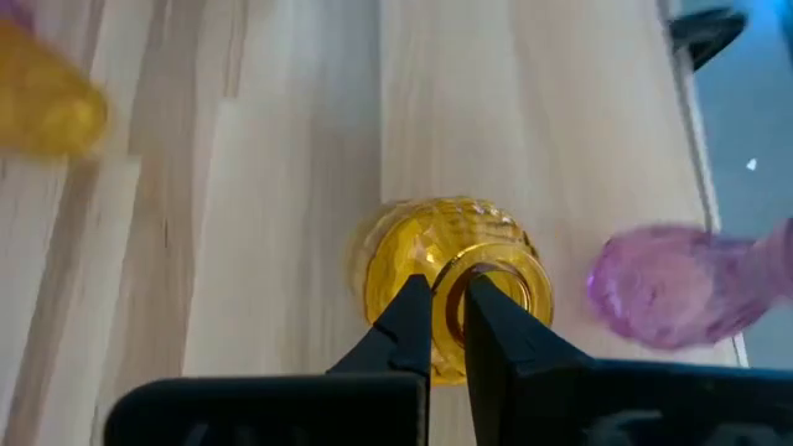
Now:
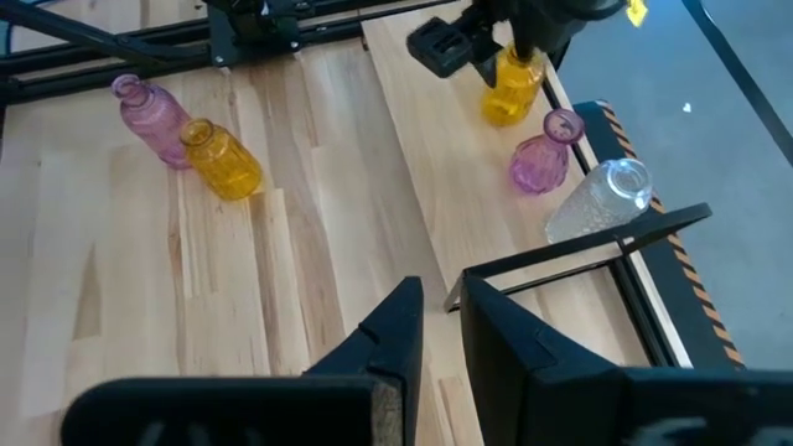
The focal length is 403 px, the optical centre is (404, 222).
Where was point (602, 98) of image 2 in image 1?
hidden
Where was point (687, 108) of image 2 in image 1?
[751, 165]
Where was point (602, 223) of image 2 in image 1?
out of view
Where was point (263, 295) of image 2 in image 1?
[24, 372]
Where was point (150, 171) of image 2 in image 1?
out of view
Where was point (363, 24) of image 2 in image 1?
out of view
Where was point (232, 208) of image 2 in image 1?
[28, 171]
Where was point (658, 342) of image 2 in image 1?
out of view
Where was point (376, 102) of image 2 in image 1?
[367, 44]
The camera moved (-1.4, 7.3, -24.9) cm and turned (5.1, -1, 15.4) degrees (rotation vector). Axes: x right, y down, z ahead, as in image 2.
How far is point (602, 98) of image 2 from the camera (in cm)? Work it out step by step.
Same point in image 1: hidden, so can't triangulate
Depth: about 160.3 cm
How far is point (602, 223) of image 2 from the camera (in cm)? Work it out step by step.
Same point in image 1: out of view, so can't triangulate
Depth: about 34.7 cm
